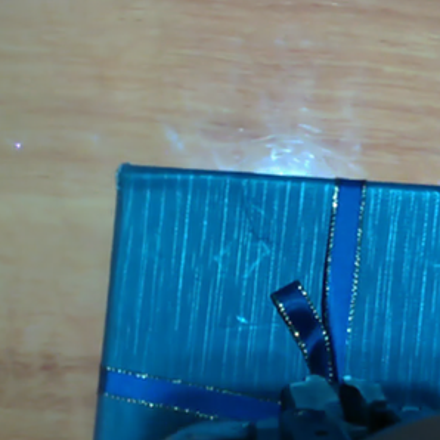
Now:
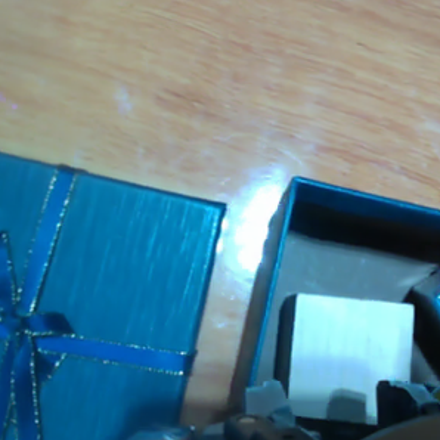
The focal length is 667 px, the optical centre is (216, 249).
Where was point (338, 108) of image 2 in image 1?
[375, 106]
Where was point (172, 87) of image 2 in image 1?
[215, 118]
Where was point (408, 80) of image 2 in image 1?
[435, 66]
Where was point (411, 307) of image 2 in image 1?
out of view
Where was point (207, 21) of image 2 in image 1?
[235, 49]
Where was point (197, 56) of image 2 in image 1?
[232, 85]
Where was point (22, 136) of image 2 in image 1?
[87, 192]
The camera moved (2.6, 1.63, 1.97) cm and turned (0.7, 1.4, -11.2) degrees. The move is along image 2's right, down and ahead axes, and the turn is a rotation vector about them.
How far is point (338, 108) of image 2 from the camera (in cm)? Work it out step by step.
Same point in image 1: (375, 106)
Lens distortion: small
Without the rotation = (375, 106) rotated by (-0.7, -1.4, 11.2) degrees = (381, 147)
Shift in x = 381 - 338 = 43 px
Pixels from centre = 381 - 216 = 165 px
Depth = (focal length × move right - pixels from centre × move ahead) / shift = (667 × 2.6 - 165 × 1.97) / 43 = (1734.2 - 325.05) / 43 = 1409.15 / 43 = 32.8 cm
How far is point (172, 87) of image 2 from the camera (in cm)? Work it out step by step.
Same point in image 1: (215, 118)
Lens distortion: small
Without the rotation = (215, 118) rotated by (-0.7, -1.4, 11.2) degrees = (223, 127)
Shift in x = 223 - 172 = 51 px
Pixels from centre = 223 - 216 = 7 px
Depth = (focal length × move right - pixels from centre × move ahead) / shift = (667 × 2.6 - 7 × 1.97) / 51 = (1734.2 - 13.79) / 51 = 1720.41 / 51 = 33.7 cm
